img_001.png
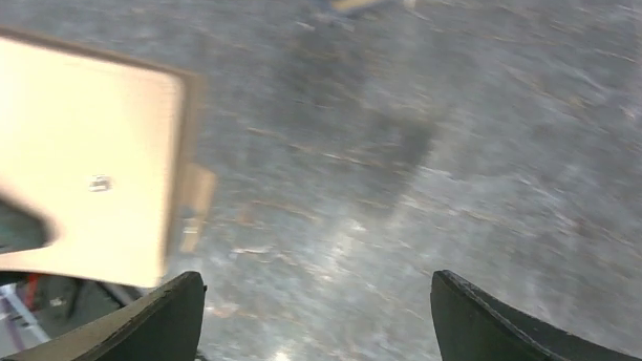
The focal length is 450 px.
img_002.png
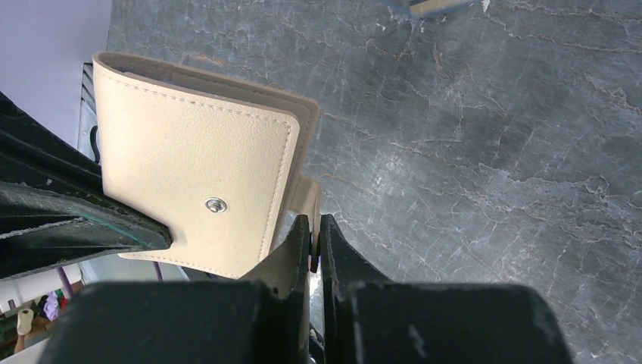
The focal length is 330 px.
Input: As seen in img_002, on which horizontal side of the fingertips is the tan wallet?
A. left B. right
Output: A
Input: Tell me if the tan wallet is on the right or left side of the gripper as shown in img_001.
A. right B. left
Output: B
